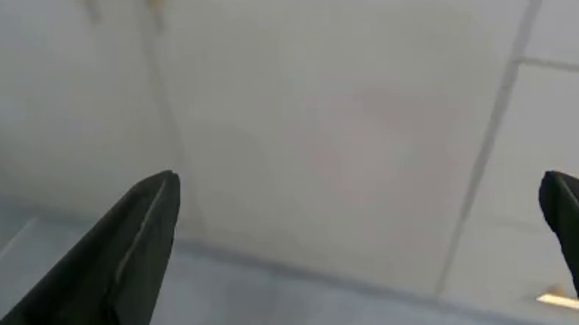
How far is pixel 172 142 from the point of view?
71.5cm

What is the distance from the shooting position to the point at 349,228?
2.449 ft

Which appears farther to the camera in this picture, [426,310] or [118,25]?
[426,310]

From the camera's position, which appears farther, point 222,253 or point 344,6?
point 222,253

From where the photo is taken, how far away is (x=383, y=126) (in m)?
0.571

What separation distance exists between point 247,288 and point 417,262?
1.016ft

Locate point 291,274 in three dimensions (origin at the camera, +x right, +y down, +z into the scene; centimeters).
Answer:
(0.6, 20.6, 88.8)

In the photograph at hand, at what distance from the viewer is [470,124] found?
52.8cm

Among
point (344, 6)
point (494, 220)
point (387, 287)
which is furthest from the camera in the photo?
point (387, 287)

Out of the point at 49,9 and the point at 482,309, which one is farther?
the point at 482,309

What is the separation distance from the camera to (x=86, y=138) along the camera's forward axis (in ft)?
2.521

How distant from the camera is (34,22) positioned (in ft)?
2.052

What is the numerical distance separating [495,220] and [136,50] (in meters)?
0.507

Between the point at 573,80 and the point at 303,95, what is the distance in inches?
11.21

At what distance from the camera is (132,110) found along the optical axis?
27.16 inches

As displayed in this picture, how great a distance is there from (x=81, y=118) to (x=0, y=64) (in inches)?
4.76

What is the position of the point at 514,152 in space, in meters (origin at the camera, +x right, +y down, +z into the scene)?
(0.258, -0.011, 0.539)

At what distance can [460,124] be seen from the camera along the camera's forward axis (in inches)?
20.96

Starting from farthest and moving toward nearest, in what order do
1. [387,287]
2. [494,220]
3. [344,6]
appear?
[387,287], [494,220], [344,6]

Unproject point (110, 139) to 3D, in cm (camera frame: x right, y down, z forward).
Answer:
(-26.6, -3.3, 75.3)

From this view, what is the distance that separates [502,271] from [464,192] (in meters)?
0.194

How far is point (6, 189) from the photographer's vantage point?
0.992 meters

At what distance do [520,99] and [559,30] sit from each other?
0.085 metres
